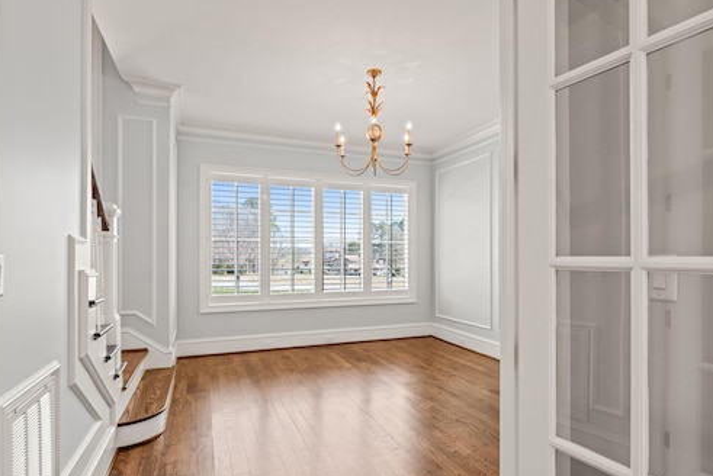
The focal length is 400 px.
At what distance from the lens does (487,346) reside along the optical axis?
192 inches

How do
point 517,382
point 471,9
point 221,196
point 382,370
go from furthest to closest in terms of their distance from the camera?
point 221,196 → point 382,370 → point 471,9 → point 517,382

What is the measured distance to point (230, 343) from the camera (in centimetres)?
498

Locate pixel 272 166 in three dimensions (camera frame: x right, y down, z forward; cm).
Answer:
(-112, -94, 534)

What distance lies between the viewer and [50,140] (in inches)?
63.3

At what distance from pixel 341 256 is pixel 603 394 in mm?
4835

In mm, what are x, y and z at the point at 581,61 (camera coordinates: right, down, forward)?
(582, -454, 1038)

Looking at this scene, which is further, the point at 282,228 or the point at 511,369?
the point at 282,228

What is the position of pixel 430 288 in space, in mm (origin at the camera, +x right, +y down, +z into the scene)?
(1157, 792, 6134)

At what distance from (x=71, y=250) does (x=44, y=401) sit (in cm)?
67

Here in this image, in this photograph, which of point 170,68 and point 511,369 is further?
point 170,68

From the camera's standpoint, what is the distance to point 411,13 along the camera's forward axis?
2.66 m

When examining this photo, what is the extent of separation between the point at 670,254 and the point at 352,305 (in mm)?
4979

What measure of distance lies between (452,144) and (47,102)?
16.0ft

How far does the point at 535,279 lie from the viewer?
3.64 feet

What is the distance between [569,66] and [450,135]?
444cm

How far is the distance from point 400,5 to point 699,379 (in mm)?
2543

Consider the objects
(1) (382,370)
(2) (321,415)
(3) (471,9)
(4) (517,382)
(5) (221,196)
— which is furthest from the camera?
(5) (221,196)

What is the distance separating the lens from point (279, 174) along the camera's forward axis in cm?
536

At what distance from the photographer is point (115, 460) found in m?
2.39

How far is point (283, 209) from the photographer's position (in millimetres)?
5405

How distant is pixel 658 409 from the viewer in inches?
32.8
